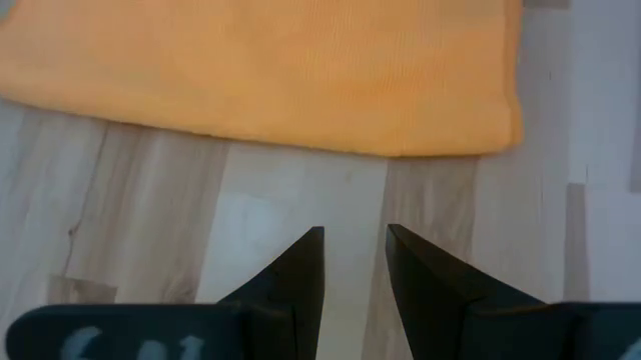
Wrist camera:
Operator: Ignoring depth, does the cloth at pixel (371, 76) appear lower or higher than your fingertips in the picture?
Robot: higher
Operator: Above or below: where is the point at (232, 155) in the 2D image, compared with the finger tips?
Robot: above
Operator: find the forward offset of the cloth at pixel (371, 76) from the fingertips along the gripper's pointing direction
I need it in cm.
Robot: about 9.6 centimetres
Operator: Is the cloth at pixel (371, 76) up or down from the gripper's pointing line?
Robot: up
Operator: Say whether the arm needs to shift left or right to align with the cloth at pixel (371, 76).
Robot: right
